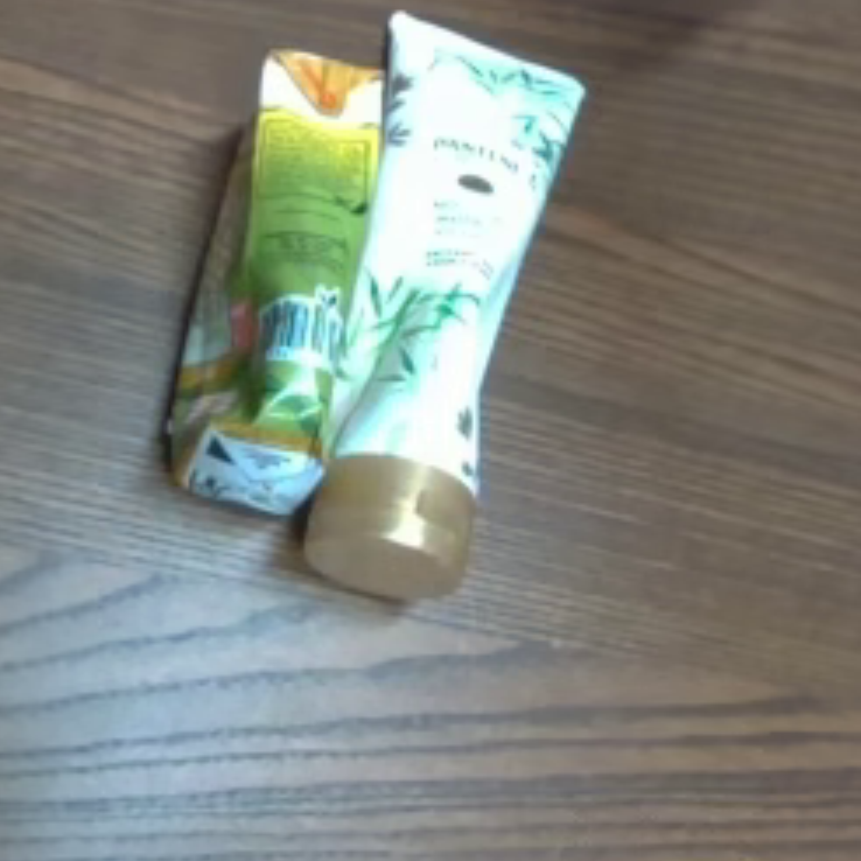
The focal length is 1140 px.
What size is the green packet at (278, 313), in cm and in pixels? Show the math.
Real span: about 14.0 cm
Opposite edges: (238, 502), (332, 60)
Span in the image = sqrt((332 - 238)^2 + (502 - 60)^2) = 452 px
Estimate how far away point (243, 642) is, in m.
0.344
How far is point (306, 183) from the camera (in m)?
0.332
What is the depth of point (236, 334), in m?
0.324
